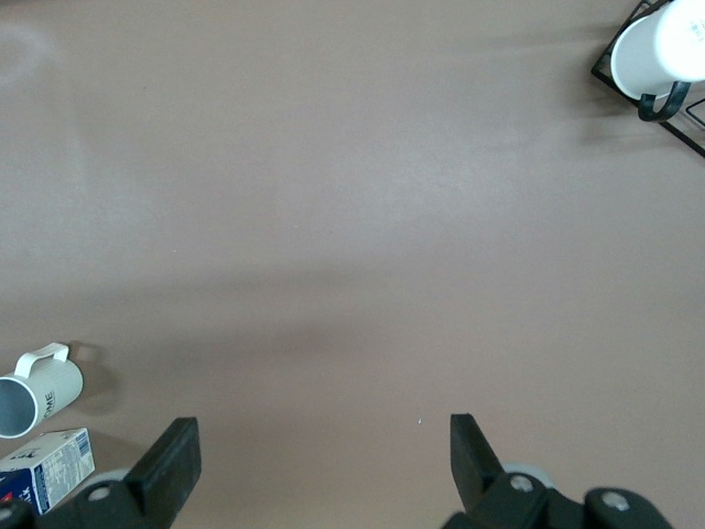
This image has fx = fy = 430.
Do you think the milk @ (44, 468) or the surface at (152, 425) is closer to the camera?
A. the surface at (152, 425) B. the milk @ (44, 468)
B. the milk @ (44, 468)
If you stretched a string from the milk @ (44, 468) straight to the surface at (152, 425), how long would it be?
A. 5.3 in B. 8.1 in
A. 5.3 in
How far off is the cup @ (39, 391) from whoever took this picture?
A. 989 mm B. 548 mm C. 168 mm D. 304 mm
B. 548 mm
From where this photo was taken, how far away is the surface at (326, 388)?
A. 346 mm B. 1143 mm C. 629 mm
C. 629 mm
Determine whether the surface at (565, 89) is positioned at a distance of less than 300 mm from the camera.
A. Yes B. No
B. No
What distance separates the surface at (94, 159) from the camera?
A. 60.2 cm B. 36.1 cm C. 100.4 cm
A. 60.2 cm
